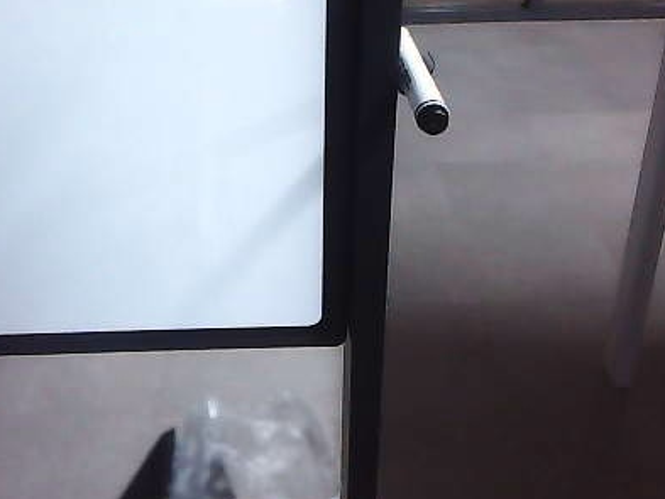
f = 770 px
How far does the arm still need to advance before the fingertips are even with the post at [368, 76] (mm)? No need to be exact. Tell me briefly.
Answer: 302 mm along the approach axis.
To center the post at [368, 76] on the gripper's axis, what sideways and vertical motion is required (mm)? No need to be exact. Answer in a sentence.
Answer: Move the gripper 59 mm to the right and 101 mm down.
